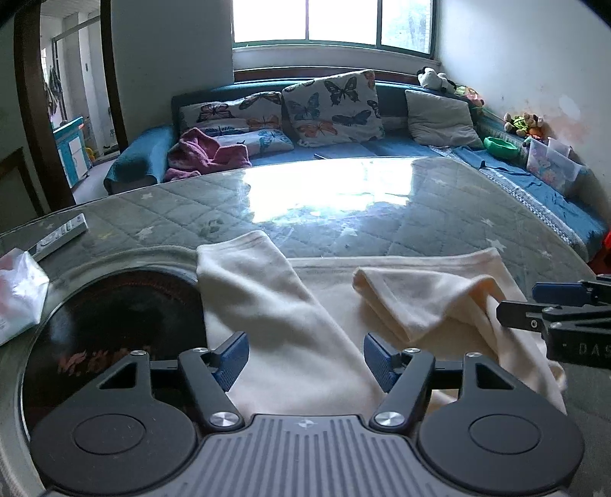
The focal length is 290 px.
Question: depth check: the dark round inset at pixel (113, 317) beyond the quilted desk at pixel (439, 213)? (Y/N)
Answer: N.

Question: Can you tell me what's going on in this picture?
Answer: A robot gripper is held over a shiny quilted-pattern table with a rumpled cream cloth on it, in a room with a blue sofa and a window behind.

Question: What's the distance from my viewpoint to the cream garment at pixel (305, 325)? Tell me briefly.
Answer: Maybe 20.4cm.

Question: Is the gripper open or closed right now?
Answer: The gripper is open.

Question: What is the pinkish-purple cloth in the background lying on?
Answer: The blue sofa

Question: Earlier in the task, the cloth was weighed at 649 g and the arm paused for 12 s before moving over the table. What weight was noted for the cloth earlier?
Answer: The cloth was noted as weighing 649 g.

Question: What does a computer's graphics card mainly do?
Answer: It mainly processes and renders the images shown on the display.

